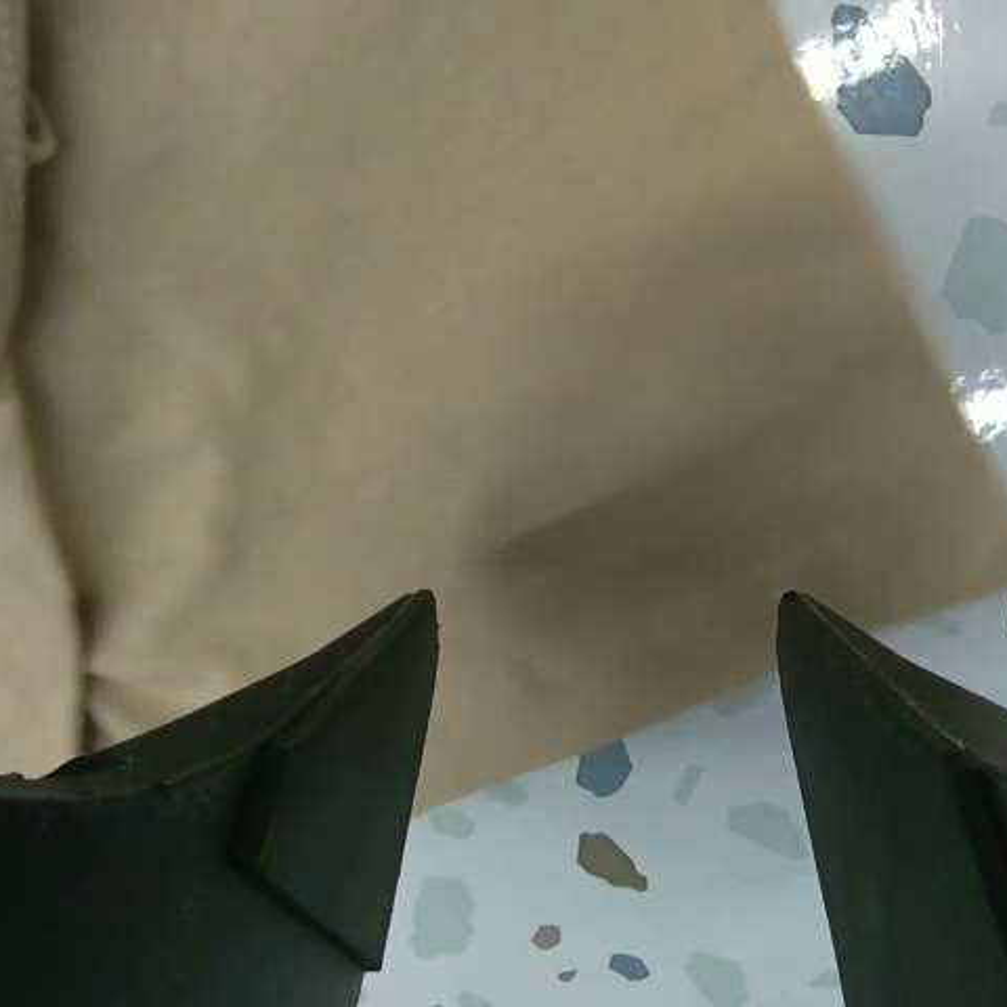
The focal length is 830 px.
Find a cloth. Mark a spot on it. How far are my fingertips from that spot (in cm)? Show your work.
Where the fingertips would meet: at (604, 616), depth: about 14.9 cm
Cloth: at (500, 305), depth: about 14.7 cm
Forward = object depth - fingertip depth = 14.7 - 14.9 = -0.2 cm
Right of the fingertips: about -1.9 cm
Down from the fingertips: about -5.6 cm
Distance = sqrt(forward^2 + right^2 + down^2) = sqrt((-0.2)^2 + (-1.9)^2 + (-5.6)^2) = 5.9 cm
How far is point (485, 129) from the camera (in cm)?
13.8
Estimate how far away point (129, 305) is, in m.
0.16
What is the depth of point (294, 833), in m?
0.08
